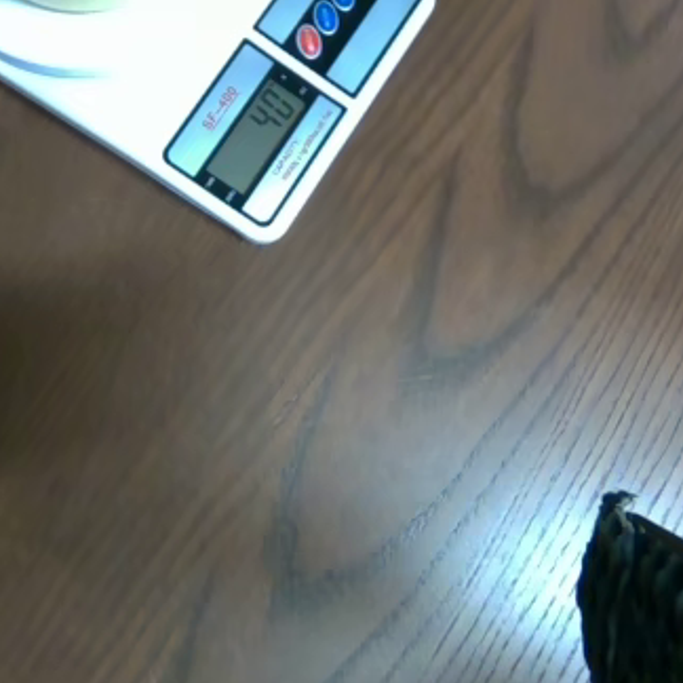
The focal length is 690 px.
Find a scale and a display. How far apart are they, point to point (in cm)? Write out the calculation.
Scale: pixel (218, 79), depth ≈ 30.1 cm
Display: pixel (275, 110), depth ≈ 30.3 cm
Offset across the image ≈ 2.8 cm
Depth offset = 30.3 − 30.1 = 0.2 cm
Total distance = √(offset across the image² + depth offset²) = √(2.8² + 0.2²) = 2.8 cm
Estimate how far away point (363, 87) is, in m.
0.31
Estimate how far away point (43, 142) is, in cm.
31.5
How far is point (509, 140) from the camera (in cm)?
32.6
